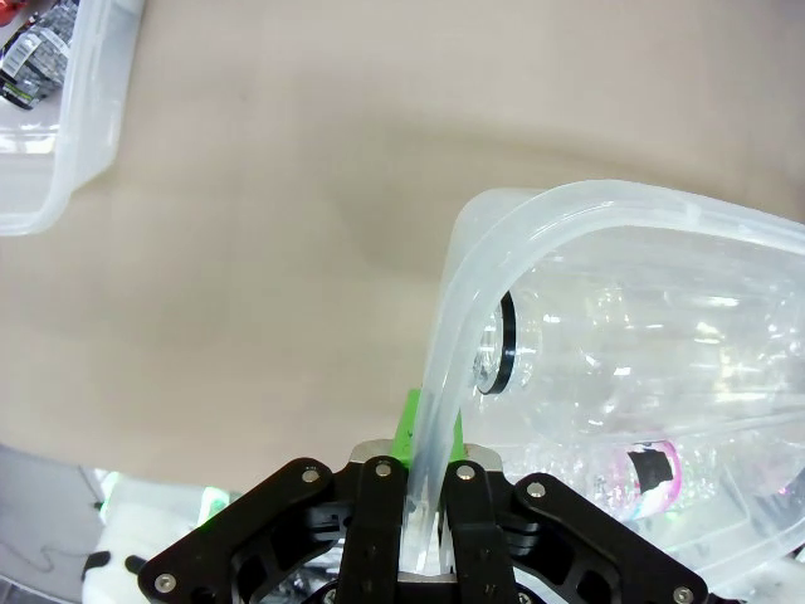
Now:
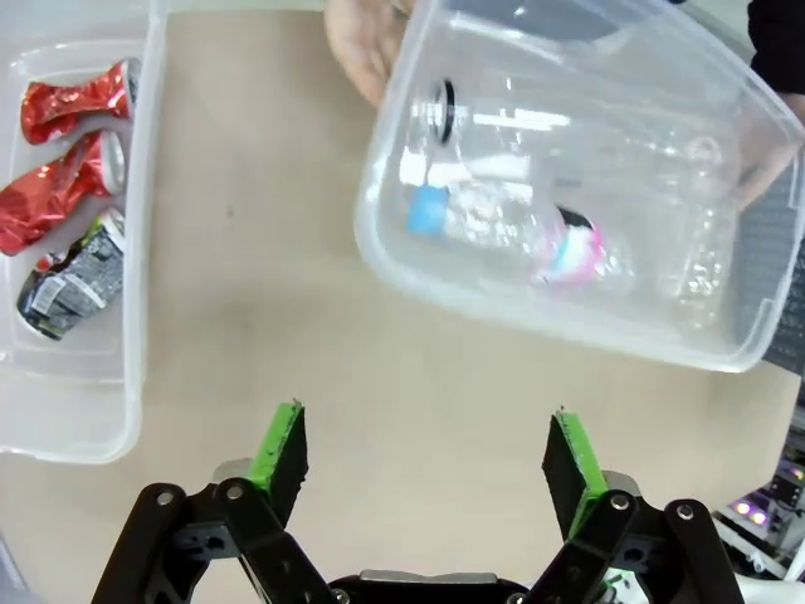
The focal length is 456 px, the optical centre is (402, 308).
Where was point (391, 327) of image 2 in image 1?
[429, 115]
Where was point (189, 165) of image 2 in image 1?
out of view
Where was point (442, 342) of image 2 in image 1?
[493, 147]
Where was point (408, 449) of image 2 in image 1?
[431, 285]
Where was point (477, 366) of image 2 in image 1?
[534, 190]
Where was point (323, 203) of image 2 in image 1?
out of view
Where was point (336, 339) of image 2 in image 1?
[355, 119]
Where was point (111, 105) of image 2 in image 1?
out of view
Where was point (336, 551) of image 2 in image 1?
[323, 410]
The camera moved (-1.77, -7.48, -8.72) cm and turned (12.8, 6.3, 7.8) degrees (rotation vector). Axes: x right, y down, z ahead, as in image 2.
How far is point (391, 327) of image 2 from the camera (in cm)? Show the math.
Match in image 1: (429, 115)
Lens distortion: too large to triangulate
Estimated depth ≈ 37.9 cm
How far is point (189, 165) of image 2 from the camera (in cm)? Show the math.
Match in image 1: out of view, so can't triangulate
Estimated depth ≈ 31.6 cm
